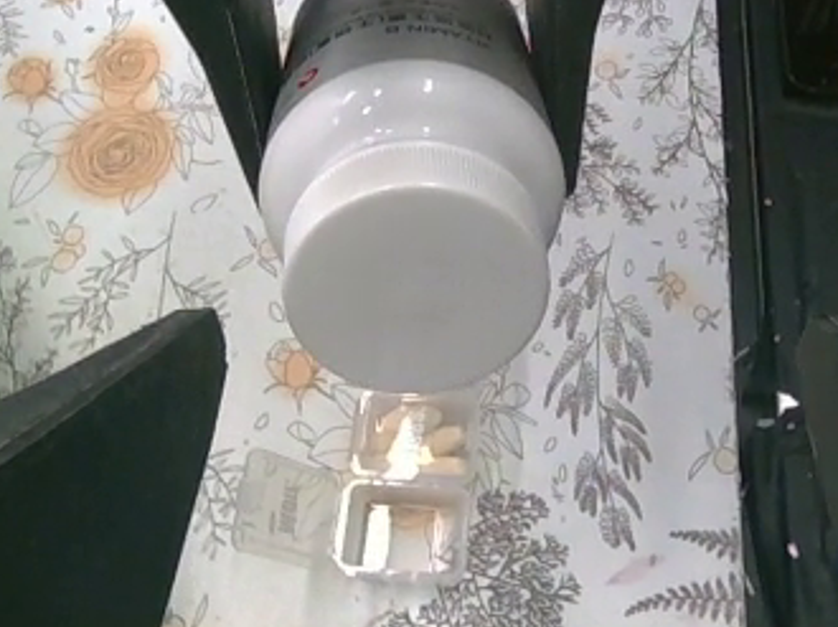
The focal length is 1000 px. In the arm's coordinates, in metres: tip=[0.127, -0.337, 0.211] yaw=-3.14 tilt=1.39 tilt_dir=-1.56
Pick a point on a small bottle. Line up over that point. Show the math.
Small bottle: pixel (415, 168)
Going straight down, the gripper lands at: (511, 337)
Error right in the image ≈ -0.013 m
Error up in the image ≈ 0.015 m
Image right, in the arm's axes = (cos(yaw), sin(yaw)) = (cos(-3.14), sin(-3.14)) = (-1.000, -0.002)
Image up, in the arm's axes = (-sin(yaw), cos(yaw)) = (0.002, -1.000)
Move = error right * image right + error up * image up = -0.013 * (-1.000, -0.002) + 0.015 * (0.002, -1.000) = (0.013, -0.015) m
Goal = tip + move = (0.127, -0.337) + (0.013, -0.015) = (0.140, -0.352) m
Length of the move = sqrt(0.013^2 + (-0.015)^2) = 0.01985 m
Lined up before the move (within 0.02 m)? 0.01985 < 0.02, so yes
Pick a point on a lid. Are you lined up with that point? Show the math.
Lid: pixel (415, 252)
Going straight down, the gripper lands at: (511, 337)
Error right in the image ≈ -0.013 m
Error up in the image ≈ 0.007 m
Image right, in the arm's axes = (cos(yaw), sin(yaw)) = (cos(-3.14), sin(-3.14)) = (-1.000, -0.002)
Image up, in the arm's axes = (-sin(yaw), cos(yaw)) = (0.002, -1.000)
Move = error right * image right + error up * image up = -0.013 * (-1.000, -0.002) + 0.007 * (0.002, -1.000) = (0.013, -0.007) m
Goal = tip + move = (0.127, -0.337) + (0.013, -0.007) = (0.140, -0.344) m
Length of the move = sqrt(0.013^2 + (-0.007)^2) = 0.015 m
Lined up (within 0.02 m)? 0.015 < 0.02, so yes
